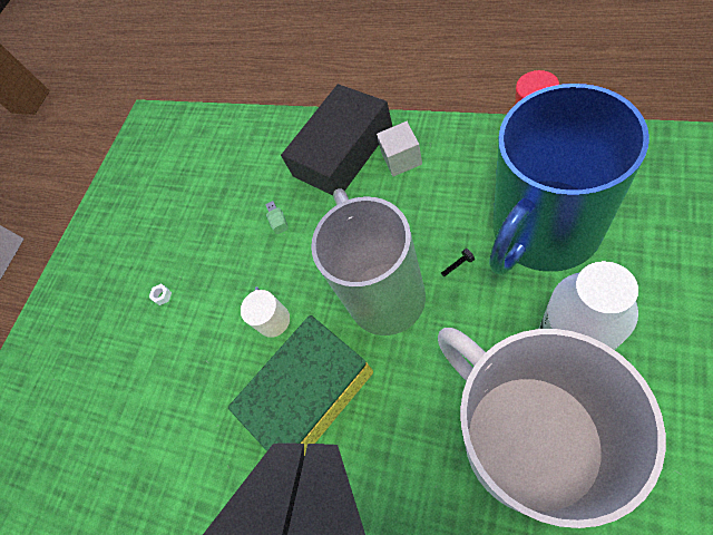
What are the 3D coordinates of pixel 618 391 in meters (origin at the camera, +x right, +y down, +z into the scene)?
(0.140, 0.067, 0.253)

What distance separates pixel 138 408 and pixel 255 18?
1.952 metres

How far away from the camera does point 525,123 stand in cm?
33.3

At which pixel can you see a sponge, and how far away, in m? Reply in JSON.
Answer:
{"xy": [301, 388], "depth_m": 0.343}

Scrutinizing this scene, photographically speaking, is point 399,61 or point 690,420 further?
point 399,61

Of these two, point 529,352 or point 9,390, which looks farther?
point 9,390

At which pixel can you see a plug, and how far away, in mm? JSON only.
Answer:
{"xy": [276, 219], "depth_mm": 438}

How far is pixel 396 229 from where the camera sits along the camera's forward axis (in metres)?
0.335

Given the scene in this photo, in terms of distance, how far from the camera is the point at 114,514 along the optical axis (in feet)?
1.212

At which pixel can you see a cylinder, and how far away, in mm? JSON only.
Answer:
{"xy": [265, 313], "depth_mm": 377}

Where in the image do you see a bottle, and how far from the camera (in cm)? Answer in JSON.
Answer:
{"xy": [595, 303], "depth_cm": 25.0}

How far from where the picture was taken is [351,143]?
16.82 inches

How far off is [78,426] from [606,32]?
1.768 metres

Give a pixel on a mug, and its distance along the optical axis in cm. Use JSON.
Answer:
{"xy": [367, 254], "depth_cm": 38.4}

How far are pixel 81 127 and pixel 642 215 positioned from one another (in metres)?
2.104

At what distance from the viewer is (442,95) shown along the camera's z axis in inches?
61.54

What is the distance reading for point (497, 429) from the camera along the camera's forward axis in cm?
33.0

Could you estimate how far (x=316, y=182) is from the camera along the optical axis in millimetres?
445

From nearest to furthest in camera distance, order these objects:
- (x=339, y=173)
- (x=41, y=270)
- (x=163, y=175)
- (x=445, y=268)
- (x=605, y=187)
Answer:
(x=605, y=187) < (x=445, y=268) < (x=339, y=173) < (x=163, y=175) < (x=41, y=270)

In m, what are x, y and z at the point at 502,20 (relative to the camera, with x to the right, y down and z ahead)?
(0.510, -0.859, 1.645)

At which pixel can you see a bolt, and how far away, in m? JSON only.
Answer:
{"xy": [459, 262], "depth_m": 0.386}

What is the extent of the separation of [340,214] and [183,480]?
24.2 cm

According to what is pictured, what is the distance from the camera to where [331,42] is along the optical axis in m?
1.793
